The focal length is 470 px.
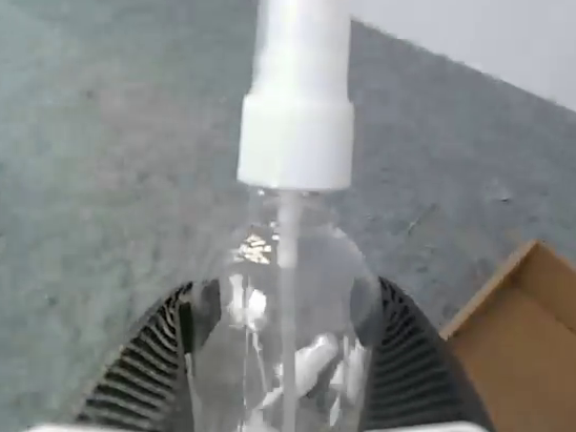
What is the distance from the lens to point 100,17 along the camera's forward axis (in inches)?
18.78

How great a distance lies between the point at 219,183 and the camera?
359 mm

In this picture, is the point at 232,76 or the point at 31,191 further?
the point at 232,76

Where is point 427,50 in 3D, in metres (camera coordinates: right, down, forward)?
(0.131, -0.155, 0.440)

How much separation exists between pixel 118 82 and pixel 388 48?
0.249m

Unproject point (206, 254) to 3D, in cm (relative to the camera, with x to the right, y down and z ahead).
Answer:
(-5.6, 2.7, 32.6)

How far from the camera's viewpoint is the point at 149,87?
0.419 meters

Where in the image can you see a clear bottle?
(293,250)

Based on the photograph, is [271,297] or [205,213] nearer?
[271,297]

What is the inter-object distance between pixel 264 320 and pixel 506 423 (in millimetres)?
230

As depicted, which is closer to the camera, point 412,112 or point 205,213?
point 205,213

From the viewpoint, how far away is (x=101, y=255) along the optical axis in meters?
0.328

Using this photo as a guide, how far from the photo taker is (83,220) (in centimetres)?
34.5

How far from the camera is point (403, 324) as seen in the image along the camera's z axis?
108mm

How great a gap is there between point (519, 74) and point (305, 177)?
1.238ft

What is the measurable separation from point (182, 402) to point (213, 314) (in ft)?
0.072

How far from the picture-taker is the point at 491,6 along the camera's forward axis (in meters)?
0.376

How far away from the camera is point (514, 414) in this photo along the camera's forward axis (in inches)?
10.53
